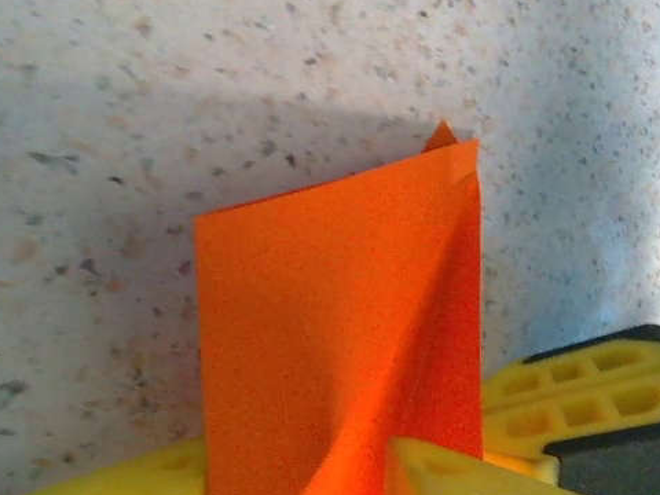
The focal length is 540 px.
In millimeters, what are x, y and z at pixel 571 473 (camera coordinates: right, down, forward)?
(49, 46, 110)

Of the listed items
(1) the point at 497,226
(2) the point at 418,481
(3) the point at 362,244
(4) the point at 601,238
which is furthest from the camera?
(4) the point at 601,238

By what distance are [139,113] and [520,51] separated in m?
0.105

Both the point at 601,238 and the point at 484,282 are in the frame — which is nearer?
the point at 484,282

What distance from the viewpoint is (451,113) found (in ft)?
0.429

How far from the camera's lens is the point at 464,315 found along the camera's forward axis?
125 millimetres

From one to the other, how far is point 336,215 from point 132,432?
2.07 inches

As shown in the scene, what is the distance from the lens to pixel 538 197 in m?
0.160

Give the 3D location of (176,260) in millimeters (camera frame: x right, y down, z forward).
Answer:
(-26, 2, 91)

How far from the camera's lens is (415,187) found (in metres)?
0.117

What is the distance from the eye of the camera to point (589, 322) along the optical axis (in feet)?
0.638

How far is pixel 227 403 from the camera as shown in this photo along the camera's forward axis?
0.260ft

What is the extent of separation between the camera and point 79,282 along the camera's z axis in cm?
8.1

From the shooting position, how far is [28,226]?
76 mm

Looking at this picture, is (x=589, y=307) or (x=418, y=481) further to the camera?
(x=589, y=307)

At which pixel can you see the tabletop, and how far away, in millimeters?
[66,105], 77 millimeters

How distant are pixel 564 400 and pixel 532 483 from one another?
0.064 meters
